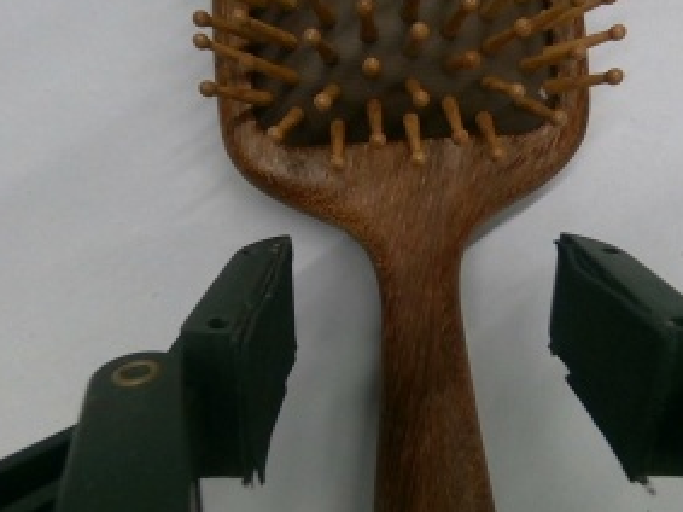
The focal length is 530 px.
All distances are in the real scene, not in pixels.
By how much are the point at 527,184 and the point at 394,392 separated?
0.049m

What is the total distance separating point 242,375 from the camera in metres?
0.067

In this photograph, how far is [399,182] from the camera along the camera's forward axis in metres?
0.094

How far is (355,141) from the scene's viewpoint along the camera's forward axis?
9.5cm

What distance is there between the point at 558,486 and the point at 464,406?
0.118 ft

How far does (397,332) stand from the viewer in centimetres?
10.8

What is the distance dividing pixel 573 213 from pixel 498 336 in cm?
3.5

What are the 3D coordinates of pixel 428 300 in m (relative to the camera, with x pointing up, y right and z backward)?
(-0.009, 0.018, -0.106)

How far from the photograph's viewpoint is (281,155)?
0.315 ft

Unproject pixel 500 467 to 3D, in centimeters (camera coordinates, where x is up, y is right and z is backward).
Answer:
(-4.9, 3.7, -12.0)

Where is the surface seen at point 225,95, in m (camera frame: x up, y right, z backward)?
(0.028, -0.020, -0.093)

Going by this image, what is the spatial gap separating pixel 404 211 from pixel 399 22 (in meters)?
0.034

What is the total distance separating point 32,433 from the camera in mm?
124

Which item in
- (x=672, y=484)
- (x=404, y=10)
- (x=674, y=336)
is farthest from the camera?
(x=672, y=484)

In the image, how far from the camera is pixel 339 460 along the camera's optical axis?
4.76 inches

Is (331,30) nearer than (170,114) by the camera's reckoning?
Yes

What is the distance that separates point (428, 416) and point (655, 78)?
0.101 meters

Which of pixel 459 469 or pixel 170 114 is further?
pixel 170 114

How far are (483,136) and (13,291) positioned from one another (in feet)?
0.368

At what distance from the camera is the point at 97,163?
129 mm

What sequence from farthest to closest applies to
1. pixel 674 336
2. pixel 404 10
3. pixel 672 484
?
pixel 672 484, pixel 404 10, pixel 674 336

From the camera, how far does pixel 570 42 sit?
91 millimetres

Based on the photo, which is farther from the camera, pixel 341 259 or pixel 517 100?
pixel 341 259
